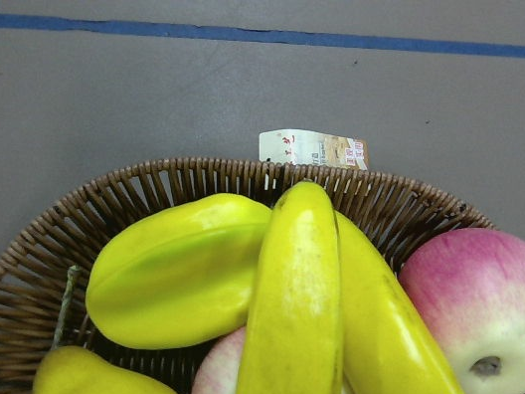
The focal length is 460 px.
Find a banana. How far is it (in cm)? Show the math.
Location: (290, 368)
Edge pixels: (247, 327), (341, 338)
Apparent size = √((341 − 247)² + (338 − 327)²) = 95 px
Actual size ≈ 3.5 cm
Distance = focal length × actual size / apparent size = 460 × 3.5 / 95 = 16.9 cm
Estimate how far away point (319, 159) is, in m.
0.291
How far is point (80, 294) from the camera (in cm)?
24.3
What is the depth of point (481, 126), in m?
0.322
